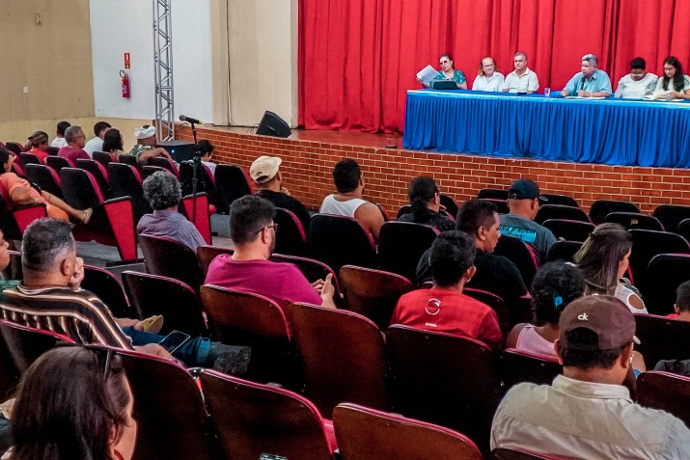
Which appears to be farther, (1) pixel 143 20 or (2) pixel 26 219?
(1) pixel 143 20

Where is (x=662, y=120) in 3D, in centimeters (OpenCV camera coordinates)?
(299, -103, 905)

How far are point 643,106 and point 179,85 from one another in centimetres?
755

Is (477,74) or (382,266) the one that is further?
(477,74)

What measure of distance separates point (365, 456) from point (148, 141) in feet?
29.4

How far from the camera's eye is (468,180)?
9924 millimetres

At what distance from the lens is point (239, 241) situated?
4.03 m

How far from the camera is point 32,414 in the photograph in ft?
5.33

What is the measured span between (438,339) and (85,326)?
3.86 ft

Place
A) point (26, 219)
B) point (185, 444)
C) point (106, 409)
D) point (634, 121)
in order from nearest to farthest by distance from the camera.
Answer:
point (106, 409)
point (185, 444)
point (26, 219)
point (634, 121)

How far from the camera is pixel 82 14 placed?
15158 millimetres

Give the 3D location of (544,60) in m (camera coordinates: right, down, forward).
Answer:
(2.39, -2.03, 11.53)

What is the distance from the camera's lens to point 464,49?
39.8 ft

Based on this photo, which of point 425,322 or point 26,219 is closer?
point 425,322

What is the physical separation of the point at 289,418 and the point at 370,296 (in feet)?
6.17

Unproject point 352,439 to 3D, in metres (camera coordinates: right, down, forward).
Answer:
(0.02, 0.53, 2.39)

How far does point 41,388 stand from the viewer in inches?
63.7

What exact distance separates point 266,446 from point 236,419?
12 cm

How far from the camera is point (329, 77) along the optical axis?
13278 mm

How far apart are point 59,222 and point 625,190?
691cm

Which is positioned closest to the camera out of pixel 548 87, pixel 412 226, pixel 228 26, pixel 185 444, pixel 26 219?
pixel 185 444

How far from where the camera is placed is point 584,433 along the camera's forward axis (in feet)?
7.39

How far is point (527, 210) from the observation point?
5385mm
